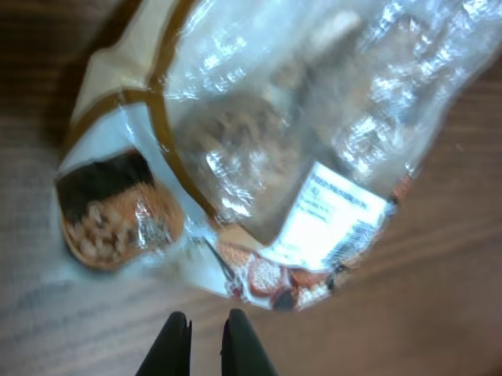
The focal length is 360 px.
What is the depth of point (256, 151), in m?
0.110
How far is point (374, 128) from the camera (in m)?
0.128
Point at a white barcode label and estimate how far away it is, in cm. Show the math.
Position in the image: (337, 215)
Opposite edges: (303, 267), (355, 184)
Apparent size = sqrt((355 - 303)^2 + (267 - 184)^2) = 98 px
Actual size: about 3.8 cm
Distance = focal length * actual size / apparent size = 360 * 3.8 / 98 = 14.0 cm
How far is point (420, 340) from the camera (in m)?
0.267
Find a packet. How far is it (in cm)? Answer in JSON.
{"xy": [262, 104], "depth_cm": 10.8}
